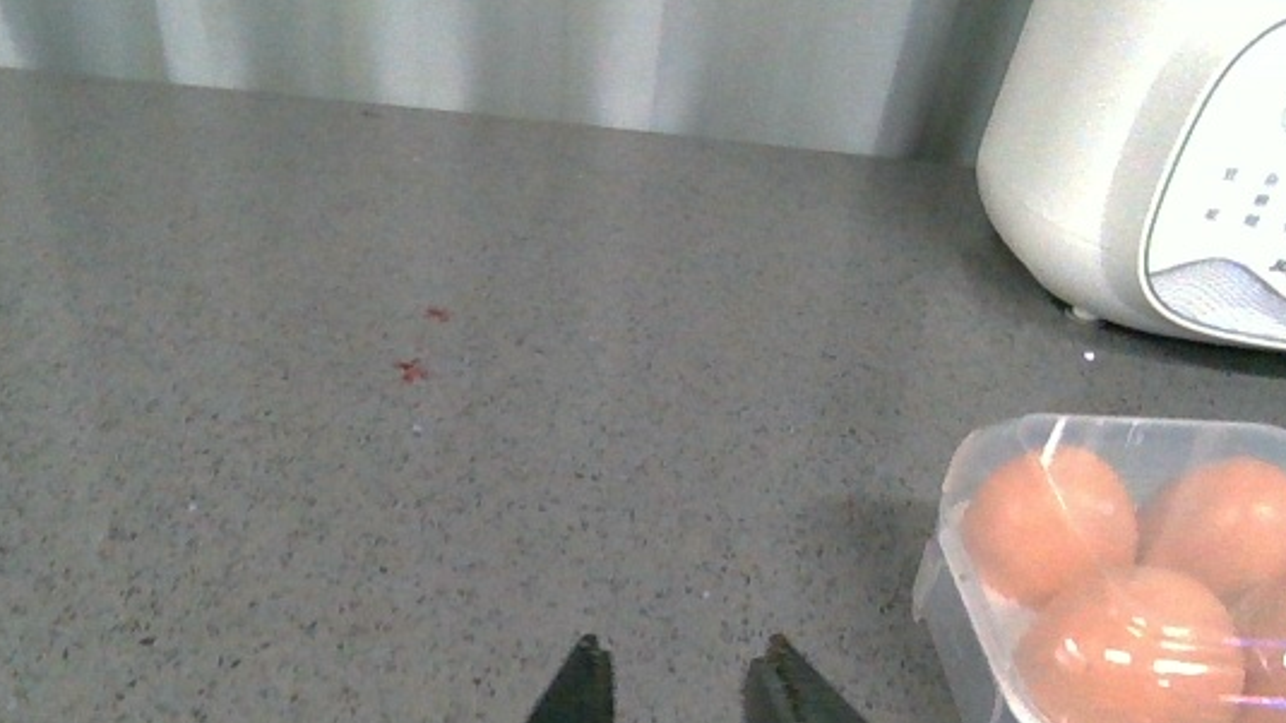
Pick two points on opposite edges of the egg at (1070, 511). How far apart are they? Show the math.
Real size ≈ 4.0 cm
Edge pixels: (972, 555), (1126, 487)
Size in pixels = √((1126 − 972)² + (555 − 487)²) = 168 px
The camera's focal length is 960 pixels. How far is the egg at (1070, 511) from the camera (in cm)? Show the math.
Distance from the camera = focal length × real size ÷ size in pixels = 960 × 4.0 ÷ 168 = 22.9 cm
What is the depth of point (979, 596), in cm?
22.2
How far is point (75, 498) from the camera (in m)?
0.293
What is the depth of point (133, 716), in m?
0.226
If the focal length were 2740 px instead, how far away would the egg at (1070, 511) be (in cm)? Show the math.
Distance from the camera = focal length × real size ÷ size in pixels = 2740 × 4.0 ÷ 168 = 65.2 cm
